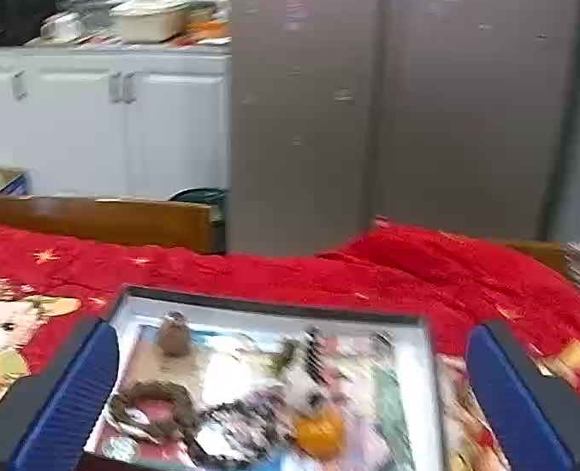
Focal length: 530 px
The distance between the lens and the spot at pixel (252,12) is 47.7 in.
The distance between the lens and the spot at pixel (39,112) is 73.3 in.
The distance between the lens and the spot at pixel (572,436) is 3.0 in.
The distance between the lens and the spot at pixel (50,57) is 68.8 in.
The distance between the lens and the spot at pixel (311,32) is 48.1 in.
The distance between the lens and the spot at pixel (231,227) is 60.7 in.
